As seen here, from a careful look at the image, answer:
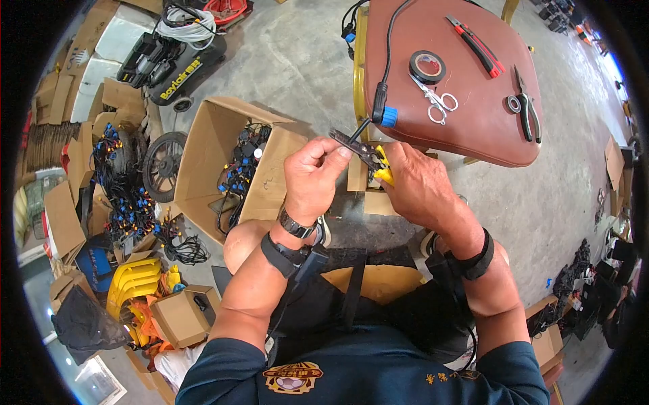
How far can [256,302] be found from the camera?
0.289 meters

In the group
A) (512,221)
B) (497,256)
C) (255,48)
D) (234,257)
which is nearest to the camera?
(497,256)

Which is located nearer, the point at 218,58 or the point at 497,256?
the point at 497,256

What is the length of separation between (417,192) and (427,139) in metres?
0.114

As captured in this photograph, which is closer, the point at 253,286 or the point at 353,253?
the point at 253,286

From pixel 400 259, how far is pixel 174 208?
1.120 meters

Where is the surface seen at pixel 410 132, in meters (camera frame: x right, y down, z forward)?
(0.127, -0.116, 0.294)

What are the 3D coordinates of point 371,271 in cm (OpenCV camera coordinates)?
(11.0, 17.3, 52.8)

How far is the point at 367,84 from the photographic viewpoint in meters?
0.296

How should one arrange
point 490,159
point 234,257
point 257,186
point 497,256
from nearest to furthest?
point 497,256 → point 490,159 → point 234,257 → point 257,186

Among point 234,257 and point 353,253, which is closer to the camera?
point 234,257

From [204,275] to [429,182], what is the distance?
1.260m

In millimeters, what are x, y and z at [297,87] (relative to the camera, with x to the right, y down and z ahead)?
(-131, -483, 739)

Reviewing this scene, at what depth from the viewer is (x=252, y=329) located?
26.6 cm

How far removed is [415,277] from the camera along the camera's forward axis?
485 mm

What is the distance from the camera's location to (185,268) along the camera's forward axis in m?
1.087

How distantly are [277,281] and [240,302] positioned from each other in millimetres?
74

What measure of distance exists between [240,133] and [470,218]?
0.865 metres

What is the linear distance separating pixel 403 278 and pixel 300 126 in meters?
0.630

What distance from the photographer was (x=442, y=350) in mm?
309

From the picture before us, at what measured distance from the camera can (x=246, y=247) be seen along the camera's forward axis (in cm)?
35.2

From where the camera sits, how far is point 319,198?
25.4cm

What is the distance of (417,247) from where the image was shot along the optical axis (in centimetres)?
73.7
